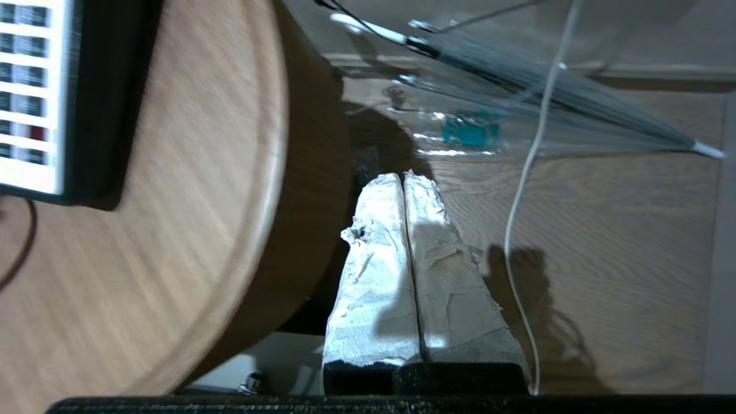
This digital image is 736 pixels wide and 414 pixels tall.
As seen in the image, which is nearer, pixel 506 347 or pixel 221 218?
pixel 506 347

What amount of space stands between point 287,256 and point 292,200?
0.134 feet

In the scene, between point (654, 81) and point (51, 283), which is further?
point (654, 81)

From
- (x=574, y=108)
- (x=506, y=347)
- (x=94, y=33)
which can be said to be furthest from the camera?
(x=574, y=108)

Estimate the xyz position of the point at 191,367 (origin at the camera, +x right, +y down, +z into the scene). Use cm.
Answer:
(-9.7, 8.5, 19.7)

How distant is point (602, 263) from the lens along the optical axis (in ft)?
2.374

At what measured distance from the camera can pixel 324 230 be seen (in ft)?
0.971

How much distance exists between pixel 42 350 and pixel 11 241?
7.6 cm

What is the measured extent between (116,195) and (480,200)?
666mm

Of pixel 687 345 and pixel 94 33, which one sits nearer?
pixel 94 33

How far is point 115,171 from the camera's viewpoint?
224 mm

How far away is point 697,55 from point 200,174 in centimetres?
77.4

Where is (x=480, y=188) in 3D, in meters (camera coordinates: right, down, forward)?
(0.229, -0.041, 0.768)

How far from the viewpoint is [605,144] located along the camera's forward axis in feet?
2.231

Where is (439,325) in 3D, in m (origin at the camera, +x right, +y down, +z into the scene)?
(0.014, 0.024, 0.075)

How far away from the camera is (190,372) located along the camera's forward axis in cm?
19.8

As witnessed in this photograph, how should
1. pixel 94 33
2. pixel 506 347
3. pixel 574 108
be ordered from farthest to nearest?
pixel 574 108, pixel 94 33, pixel 506 347

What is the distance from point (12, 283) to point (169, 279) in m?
0.123

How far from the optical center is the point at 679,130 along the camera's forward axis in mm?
666

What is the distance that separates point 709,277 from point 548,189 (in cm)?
32.9

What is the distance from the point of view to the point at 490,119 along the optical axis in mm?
661

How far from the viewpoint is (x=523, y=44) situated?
58.6cm

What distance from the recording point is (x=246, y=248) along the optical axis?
200 millimetres
